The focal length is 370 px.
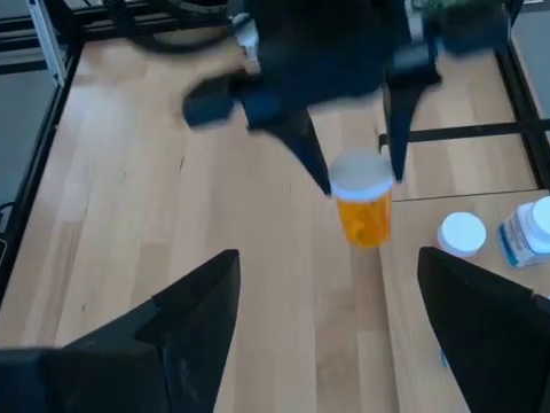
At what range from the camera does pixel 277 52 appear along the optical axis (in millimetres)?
153

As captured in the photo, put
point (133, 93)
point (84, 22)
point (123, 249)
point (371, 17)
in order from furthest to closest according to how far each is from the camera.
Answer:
point (84, 22), point (133, 93), point (123, 249), point (371, 17)

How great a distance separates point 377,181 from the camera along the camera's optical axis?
0.791ft

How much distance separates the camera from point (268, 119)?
22.1 cm

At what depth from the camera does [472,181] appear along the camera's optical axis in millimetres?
465

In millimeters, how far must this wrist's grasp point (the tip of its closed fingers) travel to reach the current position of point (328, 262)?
358

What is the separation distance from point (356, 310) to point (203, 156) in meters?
0.311

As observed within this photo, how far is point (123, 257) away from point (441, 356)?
40.9cm

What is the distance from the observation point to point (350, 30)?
145 mm

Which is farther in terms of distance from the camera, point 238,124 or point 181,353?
point 238,124

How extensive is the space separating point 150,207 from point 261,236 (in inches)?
6.77

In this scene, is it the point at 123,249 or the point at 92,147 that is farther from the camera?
the point at 92,147

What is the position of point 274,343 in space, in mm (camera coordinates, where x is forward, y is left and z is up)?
(431, 0, -158)

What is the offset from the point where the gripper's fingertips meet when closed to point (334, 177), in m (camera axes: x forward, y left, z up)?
(0.146, -0.023, 0.038)

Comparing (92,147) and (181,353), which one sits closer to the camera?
(181,353)

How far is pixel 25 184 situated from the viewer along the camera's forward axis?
59.8 cm

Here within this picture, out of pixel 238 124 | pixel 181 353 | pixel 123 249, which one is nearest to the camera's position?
pixel 181 353

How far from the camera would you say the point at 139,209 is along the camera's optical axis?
0.545m

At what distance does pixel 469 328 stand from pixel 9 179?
0.703m

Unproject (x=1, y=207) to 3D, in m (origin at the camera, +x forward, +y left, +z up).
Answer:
(0.568, 0.399, -0.001)

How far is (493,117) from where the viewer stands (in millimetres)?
500

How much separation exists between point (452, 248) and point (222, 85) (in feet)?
0.792

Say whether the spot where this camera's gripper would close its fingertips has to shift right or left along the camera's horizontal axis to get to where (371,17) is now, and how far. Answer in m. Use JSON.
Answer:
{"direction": "right", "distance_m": 0.020}

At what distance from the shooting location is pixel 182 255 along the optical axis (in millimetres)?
501

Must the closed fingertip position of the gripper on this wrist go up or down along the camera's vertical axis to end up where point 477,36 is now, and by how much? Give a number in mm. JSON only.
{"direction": "up", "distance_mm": 103}

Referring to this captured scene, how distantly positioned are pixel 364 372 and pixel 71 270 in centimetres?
40.5

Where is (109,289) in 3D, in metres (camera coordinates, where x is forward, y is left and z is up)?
(0.500, 0.216, -0.109)
